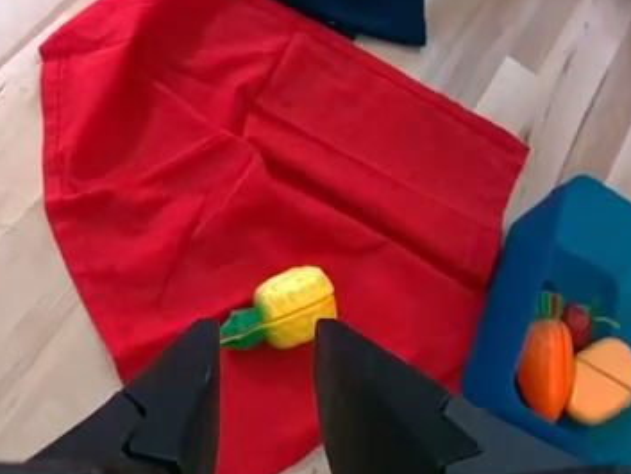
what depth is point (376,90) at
roughly 504 millimeters

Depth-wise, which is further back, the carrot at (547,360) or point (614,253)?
point (614,253)

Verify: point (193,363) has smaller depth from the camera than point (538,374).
yes

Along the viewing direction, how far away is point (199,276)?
roughly 395 millimeters

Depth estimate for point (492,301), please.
roughly 457 millimeters

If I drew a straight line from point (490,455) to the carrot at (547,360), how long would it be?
roughly 397 millimeters

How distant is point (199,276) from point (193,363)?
roughly 319 millimeters

